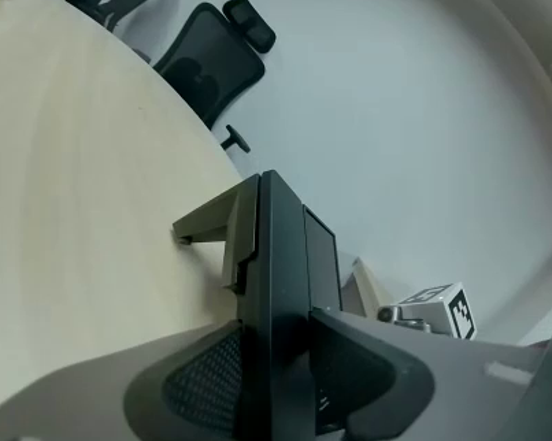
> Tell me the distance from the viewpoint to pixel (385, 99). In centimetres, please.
95.0 centimetres
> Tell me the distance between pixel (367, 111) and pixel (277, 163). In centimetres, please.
58.0 centimetres
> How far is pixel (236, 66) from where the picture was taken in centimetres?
94.4 centimetres
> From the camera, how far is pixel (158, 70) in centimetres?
75.6 centimetres
